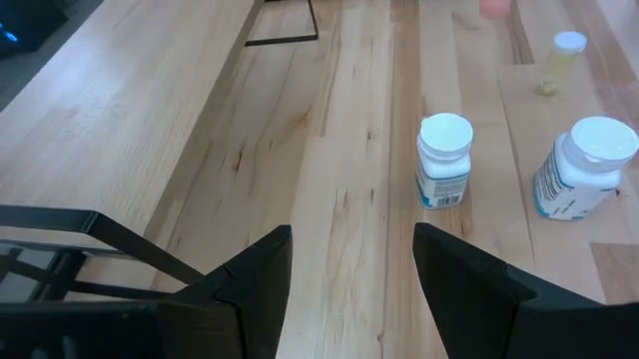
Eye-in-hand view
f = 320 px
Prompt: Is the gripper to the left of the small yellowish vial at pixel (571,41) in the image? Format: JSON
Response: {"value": true}

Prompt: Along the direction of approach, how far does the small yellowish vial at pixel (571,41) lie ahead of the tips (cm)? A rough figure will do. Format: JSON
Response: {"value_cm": 24}

